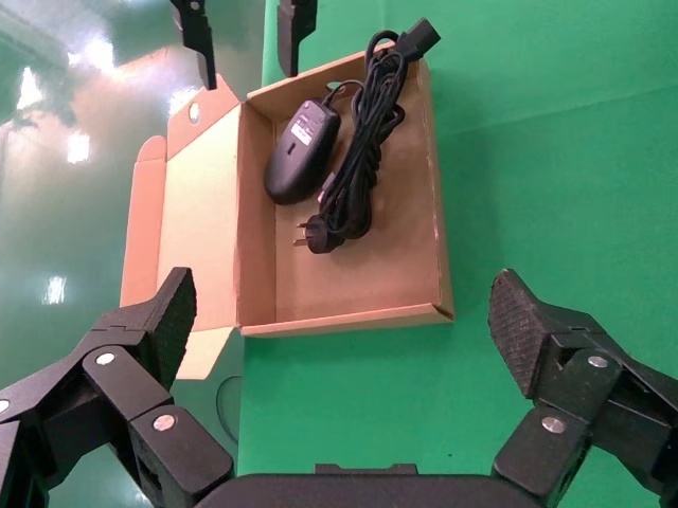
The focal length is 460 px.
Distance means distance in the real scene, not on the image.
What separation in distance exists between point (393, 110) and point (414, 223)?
0.097m

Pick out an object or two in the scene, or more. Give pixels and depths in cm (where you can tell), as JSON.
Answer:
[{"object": "coiled black power cord", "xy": [362, 148]}, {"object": "black mouse", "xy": [301, 148], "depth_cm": 40.9}]

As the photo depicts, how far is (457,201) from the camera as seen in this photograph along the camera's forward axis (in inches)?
15.45

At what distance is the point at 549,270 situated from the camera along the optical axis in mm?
350

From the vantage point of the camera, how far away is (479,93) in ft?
1.327

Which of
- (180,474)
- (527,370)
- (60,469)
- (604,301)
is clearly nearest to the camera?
(180,474)

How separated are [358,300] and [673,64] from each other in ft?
0.965

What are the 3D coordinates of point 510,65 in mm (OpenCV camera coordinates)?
(144, -160, 398)

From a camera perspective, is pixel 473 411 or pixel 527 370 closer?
pixel 527 370

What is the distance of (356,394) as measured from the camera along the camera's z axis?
1.292 ft

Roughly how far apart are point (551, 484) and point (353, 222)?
0.331 meters

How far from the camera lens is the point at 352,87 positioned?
0.433 metres

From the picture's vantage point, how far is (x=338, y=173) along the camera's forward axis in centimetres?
39.7

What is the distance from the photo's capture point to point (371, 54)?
0.388 m

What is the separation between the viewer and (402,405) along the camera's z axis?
376 millimetres

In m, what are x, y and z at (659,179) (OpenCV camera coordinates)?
(0.224, -0.052, 0.333)

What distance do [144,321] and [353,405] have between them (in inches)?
11.81

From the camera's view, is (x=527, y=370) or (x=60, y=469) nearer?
(x=60, y=469)
